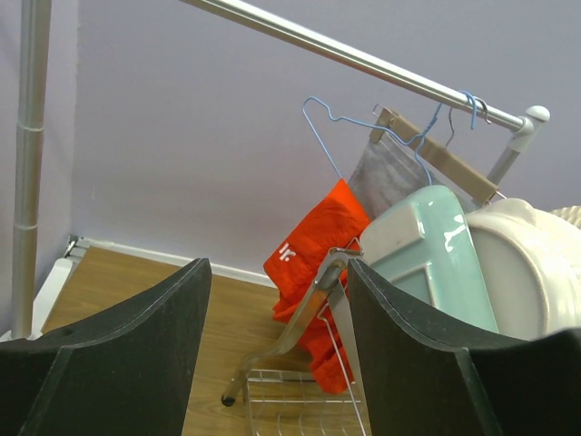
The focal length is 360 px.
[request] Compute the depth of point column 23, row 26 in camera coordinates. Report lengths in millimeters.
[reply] Its depth is about 296 mm.
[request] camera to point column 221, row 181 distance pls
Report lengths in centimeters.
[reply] Roughly 73.6 cm from the viewpoint.
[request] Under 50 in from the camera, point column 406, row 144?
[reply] yep
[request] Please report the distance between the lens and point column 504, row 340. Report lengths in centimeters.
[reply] Somewhere near 7.0 cm.
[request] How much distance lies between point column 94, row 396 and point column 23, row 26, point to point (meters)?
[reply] About 0.358 m.
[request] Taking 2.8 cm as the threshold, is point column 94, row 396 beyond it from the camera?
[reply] yep
